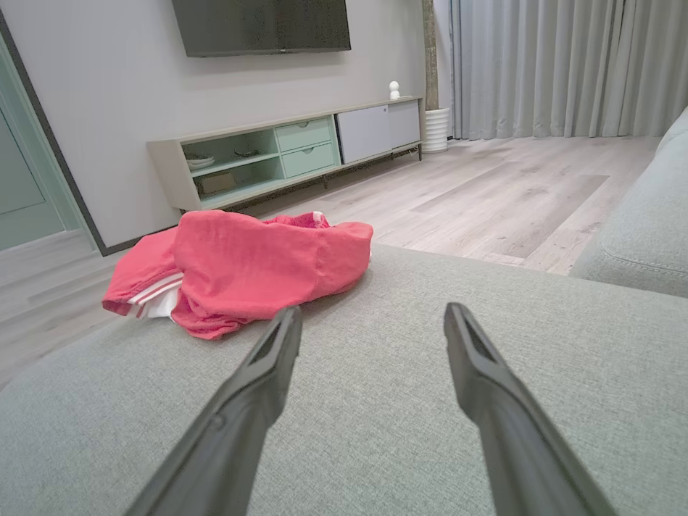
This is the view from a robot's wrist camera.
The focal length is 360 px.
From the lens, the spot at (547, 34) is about 3035 millimeters away.
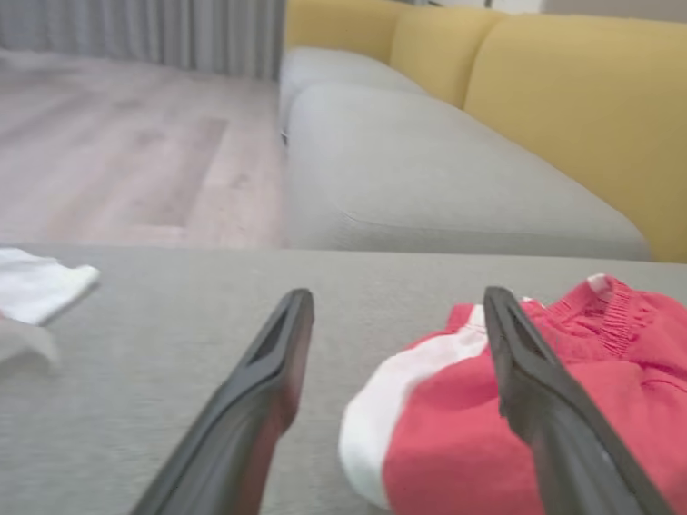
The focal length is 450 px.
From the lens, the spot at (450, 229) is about 605 millimeters away.
